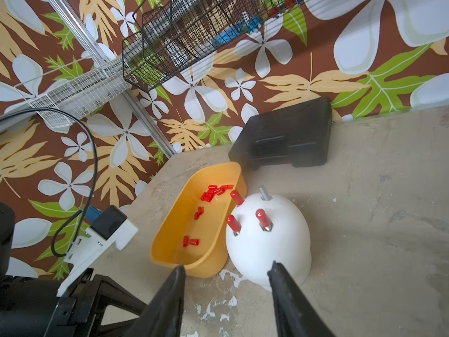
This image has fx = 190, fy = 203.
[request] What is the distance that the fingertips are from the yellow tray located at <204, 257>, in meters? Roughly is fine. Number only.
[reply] 0.22
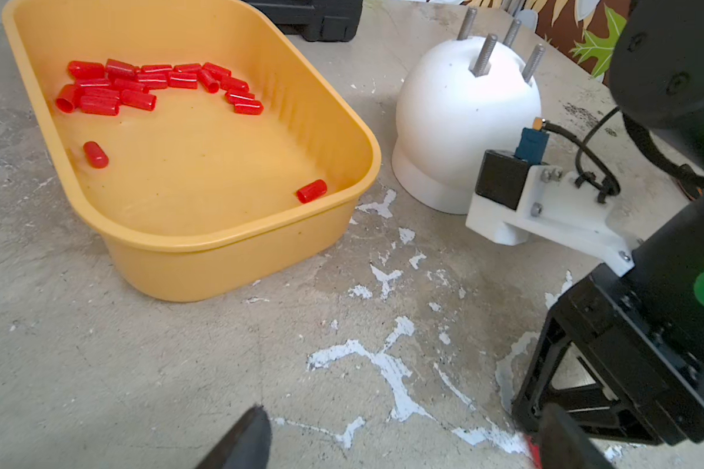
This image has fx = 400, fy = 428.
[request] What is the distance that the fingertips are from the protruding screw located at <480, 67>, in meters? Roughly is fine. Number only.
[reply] 0.23
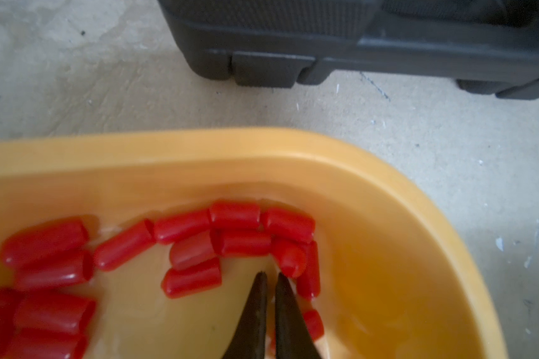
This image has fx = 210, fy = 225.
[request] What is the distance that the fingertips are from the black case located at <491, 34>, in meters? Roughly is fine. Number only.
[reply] 0.14
